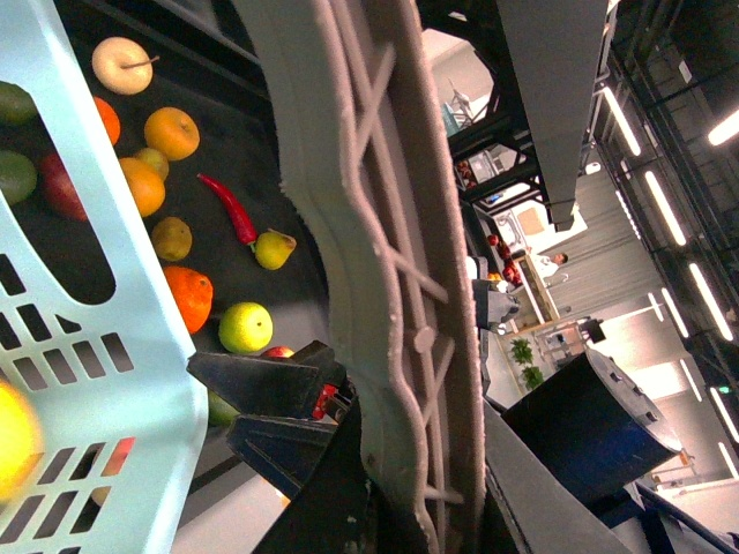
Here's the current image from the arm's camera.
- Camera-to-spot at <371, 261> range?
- 60 millimetres.
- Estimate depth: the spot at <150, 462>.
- 227 millimetres.
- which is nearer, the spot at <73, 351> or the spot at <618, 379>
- The spot at <618, 379>.
